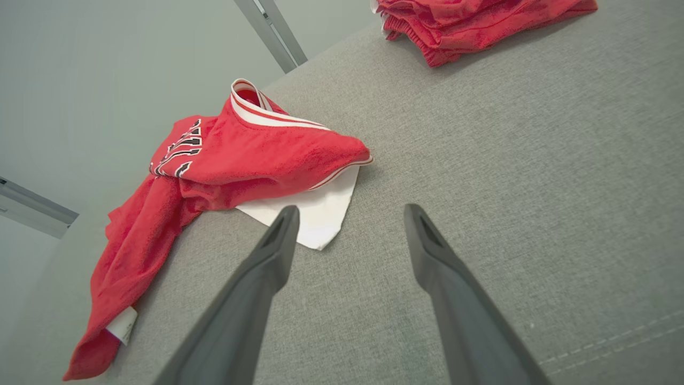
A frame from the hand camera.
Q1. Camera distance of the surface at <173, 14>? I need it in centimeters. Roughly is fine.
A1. Somewhere near 59 cm.

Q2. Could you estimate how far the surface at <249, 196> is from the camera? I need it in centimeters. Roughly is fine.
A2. 24 cm, roughly.

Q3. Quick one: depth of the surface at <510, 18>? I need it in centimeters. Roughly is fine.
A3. Maybe 22 cm.

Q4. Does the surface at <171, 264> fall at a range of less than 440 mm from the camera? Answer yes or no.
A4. yes

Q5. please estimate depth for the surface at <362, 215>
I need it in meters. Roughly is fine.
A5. The depth is 0.21 m.

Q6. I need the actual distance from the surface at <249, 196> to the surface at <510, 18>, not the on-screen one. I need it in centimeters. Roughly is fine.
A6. About 27 cm, straight-line.

